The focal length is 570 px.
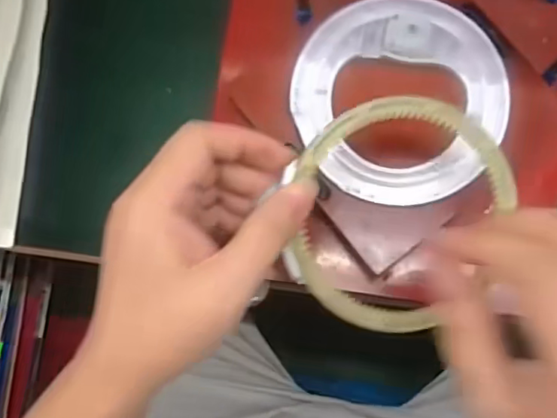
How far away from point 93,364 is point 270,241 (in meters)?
0.10

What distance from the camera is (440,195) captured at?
345 millimetres

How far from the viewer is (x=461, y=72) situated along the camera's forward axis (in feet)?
1.17

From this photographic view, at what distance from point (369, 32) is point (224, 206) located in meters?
0.15

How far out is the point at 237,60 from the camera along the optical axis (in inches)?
15.68

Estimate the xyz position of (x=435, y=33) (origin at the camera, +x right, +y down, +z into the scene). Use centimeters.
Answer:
(10.1, -10.9, 36.0)

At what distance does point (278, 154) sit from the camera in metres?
0.30

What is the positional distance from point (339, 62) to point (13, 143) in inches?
8.39

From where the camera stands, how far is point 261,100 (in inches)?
14.90

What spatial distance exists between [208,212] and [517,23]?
0.26 metres

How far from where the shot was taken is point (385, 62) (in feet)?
1.21

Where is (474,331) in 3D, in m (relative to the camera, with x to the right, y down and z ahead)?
(0.081, 0.050, 0.224)

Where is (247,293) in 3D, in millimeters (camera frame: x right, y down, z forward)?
(-13, 41, 269)

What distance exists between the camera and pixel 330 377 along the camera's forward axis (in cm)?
77.9

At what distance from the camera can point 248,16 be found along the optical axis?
0.41m

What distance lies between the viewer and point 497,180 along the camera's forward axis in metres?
0.30
